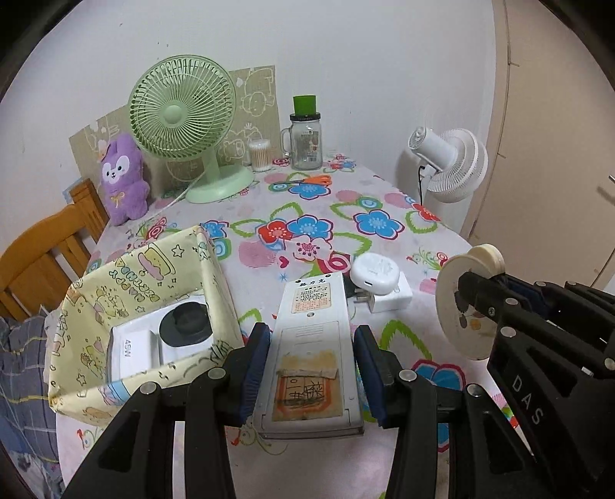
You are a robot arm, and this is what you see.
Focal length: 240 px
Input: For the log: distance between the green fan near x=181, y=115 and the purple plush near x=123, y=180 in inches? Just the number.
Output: 9.6
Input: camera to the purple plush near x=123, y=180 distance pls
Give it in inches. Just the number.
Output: 15.4
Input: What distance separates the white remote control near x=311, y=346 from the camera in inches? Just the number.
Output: 4.4
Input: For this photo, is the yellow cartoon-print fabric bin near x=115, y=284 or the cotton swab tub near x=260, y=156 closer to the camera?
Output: yellow cartoon-print fabric bin
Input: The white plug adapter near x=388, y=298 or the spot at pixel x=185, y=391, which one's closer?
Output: spot at pixel x=185, y=391
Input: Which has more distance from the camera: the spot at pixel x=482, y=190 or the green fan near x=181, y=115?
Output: spot at pixel x=482, y=190
